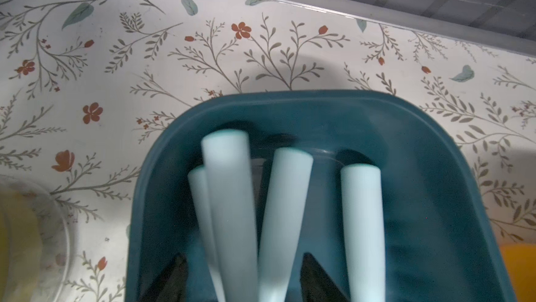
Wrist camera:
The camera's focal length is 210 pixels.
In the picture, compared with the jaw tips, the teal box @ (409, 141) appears higher.
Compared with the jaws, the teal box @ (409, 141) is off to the right.
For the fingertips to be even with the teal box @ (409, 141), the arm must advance 4.4 cm.
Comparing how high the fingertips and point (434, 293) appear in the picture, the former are higher.
